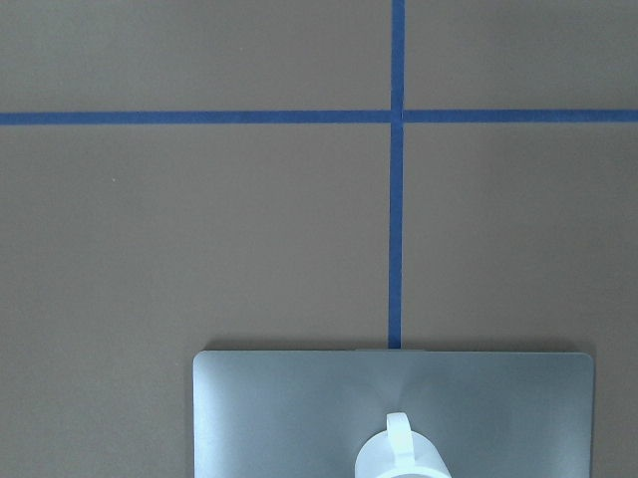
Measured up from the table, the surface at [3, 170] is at 0 centimeters.
